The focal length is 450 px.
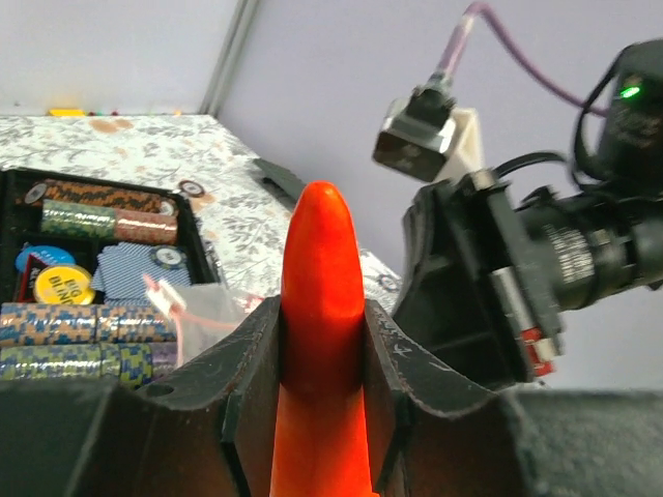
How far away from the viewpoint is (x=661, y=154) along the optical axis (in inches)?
7.67

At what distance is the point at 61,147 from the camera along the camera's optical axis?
60.7cm

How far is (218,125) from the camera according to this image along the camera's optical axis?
2.921 feet

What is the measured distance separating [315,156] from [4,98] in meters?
0.49

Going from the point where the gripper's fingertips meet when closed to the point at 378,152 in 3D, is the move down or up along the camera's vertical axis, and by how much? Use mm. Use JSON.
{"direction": "up", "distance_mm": 76}

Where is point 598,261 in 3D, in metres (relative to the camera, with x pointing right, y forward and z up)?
(0.127, 0.211, -0.006)

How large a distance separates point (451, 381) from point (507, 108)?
66.5 centimetres

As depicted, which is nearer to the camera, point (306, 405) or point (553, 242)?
point (306, 405)

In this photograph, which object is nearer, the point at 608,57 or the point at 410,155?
the point at 410,155

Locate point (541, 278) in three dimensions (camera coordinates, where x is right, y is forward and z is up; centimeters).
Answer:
(9.3, 19.6, -1.3)

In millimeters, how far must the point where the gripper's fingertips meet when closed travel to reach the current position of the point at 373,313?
27

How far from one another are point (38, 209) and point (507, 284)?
18.41 inches

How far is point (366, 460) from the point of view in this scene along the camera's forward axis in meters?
0.13

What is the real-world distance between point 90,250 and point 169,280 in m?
0.09

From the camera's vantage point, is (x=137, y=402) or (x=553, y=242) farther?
(x=553, y=242)

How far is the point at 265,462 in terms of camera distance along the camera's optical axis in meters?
0.10

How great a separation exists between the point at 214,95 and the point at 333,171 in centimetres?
30.1

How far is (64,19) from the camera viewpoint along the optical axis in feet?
1.98

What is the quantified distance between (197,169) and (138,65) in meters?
0.21

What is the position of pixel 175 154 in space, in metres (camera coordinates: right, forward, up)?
(-0.257, 0.732, 0.155)

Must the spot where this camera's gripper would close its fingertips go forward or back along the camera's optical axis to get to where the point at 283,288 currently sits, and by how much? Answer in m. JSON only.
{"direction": "back", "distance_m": 0.023}

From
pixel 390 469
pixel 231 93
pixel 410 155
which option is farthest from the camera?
pixel 231 93

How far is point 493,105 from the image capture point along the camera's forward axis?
2.182 feet

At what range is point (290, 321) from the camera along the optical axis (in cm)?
12.4

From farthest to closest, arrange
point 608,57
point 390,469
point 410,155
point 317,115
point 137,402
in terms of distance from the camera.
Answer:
point 317,115 → point 608,57 → point 410,155 → point 390,469 → point 137,402

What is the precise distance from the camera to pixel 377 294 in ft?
2.28

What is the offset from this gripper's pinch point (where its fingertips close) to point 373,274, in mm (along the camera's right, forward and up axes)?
(72, 585, -23)
